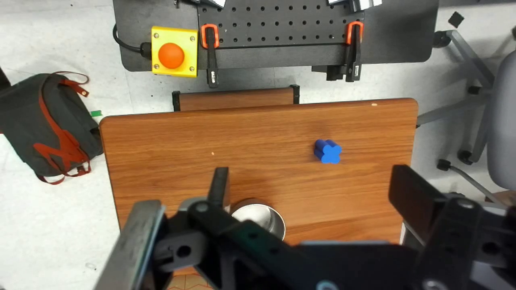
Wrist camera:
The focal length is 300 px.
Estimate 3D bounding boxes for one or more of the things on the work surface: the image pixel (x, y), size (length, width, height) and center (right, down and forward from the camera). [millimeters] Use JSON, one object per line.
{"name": "blue plastic block", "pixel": [327, 151], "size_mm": [36, 36, 51], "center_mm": [126, 5, 544]}

